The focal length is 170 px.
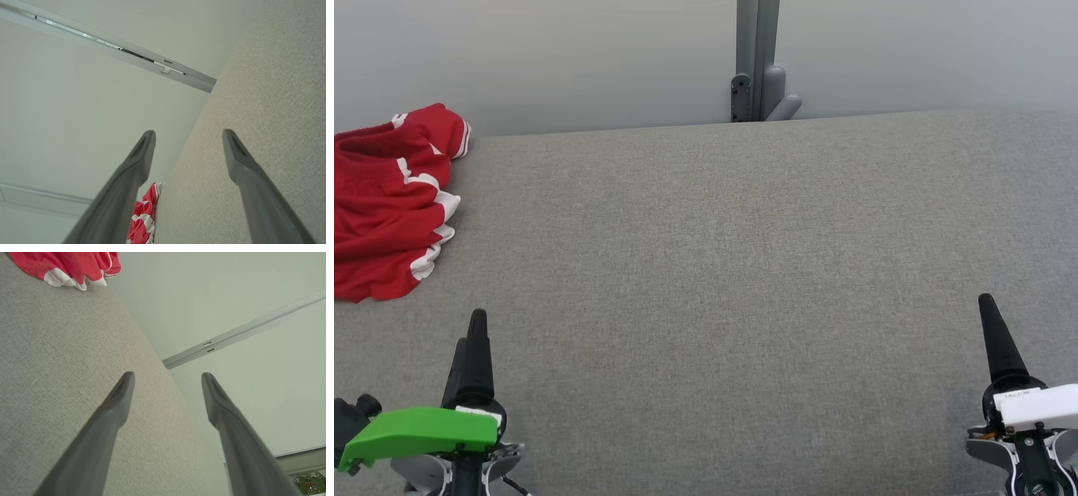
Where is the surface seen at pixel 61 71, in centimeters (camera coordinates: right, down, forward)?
(-42.9, -21.4, 75.6)

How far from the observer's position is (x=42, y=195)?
1121 millimetres

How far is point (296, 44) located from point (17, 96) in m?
1.03

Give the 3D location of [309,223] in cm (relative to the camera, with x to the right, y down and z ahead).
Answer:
(13.1, 9.2, 13.3)

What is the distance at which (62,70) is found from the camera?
0.75 m

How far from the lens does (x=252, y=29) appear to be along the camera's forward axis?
0.33m

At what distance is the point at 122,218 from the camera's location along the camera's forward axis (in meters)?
0.07

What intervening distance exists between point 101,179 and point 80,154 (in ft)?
0.70

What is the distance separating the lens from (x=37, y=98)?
0.81 metres

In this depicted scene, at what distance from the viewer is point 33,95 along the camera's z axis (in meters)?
0.81

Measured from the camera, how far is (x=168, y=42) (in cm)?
68.9

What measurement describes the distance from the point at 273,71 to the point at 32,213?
1.46 meters

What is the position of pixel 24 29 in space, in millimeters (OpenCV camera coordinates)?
(-526, -354, 670)

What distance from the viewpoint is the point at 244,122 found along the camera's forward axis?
0.829ft

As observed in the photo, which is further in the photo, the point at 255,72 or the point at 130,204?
the point at 255,72

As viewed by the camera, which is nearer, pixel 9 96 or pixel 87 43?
pixel 87 43

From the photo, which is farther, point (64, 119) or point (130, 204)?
point (64, 119)

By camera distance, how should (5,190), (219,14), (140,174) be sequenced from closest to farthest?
1. (140,174)
2. (219,14)
3. (5,190)

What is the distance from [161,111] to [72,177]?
69.8 centimetres

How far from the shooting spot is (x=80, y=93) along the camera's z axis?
0.81 meters

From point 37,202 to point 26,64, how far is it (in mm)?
905

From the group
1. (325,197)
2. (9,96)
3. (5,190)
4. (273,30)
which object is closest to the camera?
(325,197)

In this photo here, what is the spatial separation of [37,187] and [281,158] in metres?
1.36
